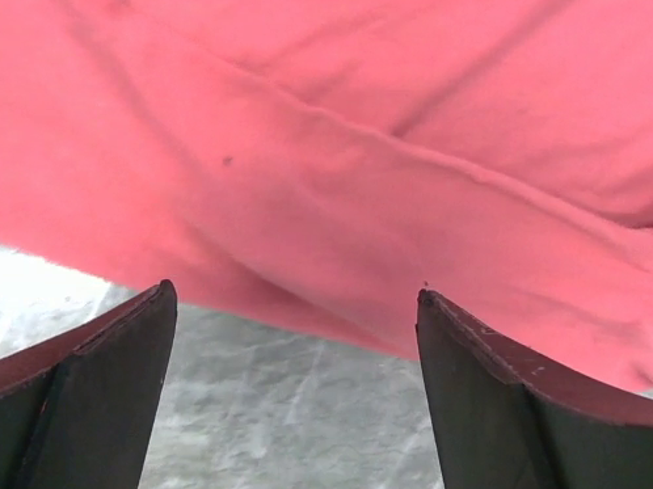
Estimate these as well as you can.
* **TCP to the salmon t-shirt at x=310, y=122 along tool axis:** 4 inches
